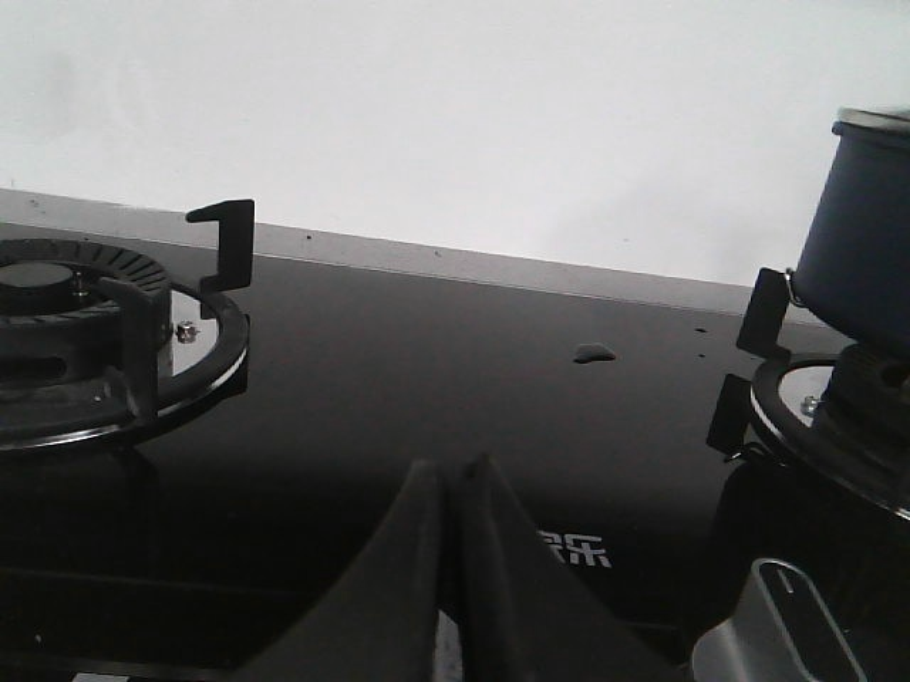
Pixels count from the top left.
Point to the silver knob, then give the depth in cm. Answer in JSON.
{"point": [779, 632], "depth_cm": 16.4}
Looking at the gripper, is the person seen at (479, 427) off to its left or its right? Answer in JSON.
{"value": null}
